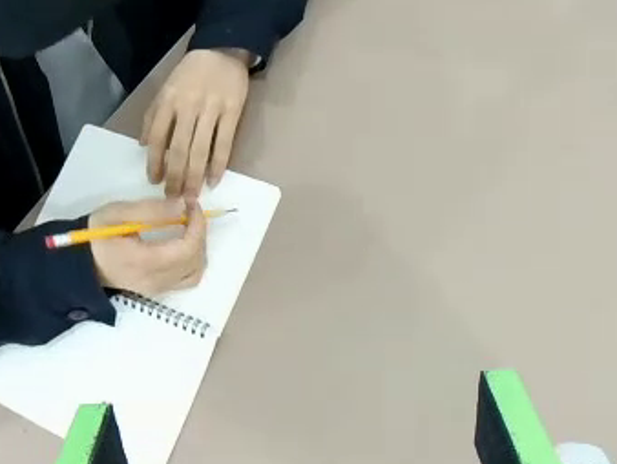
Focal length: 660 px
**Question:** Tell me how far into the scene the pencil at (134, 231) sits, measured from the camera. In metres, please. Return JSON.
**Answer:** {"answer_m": 0.514}

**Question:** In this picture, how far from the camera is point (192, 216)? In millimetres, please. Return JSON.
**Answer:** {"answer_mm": 531}

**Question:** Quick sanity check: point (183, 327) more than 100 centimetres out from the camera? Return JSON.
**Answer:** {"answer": false}

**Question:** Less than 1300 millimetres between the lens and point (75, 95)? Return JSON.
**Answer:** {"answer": true}

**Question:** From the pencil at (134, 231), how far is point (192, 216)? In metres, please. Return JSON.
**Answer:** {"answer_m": 0.049}

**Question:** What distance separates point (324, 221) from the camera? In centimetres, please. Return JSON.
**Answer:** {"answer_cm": 56.8}

